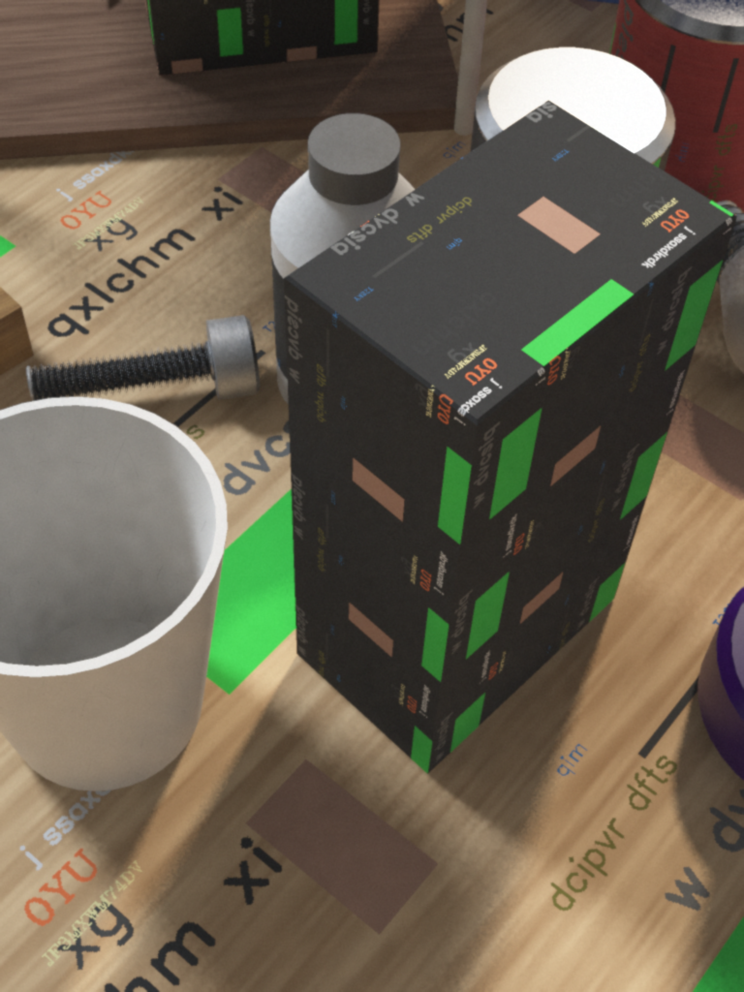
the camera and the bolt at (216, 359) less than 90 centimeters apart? Yep
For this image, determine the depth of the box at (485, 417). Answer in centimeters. 30.3
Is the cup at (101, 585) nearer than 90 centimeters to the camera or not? Yep
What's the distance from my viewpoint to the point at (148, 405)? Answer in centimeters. 53.4
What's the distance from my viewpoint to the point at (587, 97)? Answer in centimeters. 45.8
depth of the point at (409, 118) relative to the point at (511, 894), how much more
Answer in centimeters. 20.0
